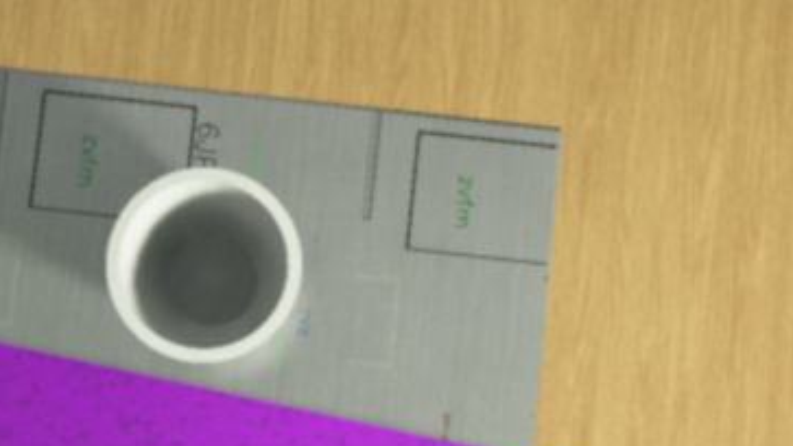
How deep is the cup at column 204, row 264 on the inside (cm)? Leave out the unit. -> 8.6
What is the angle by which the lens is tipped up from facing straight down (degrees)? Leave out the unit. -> 7
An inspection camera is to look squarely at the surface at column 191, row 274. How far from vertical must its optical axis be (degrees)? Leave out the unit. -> 0
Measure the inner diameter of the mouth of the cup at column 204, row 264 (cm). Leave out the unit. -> 6.1
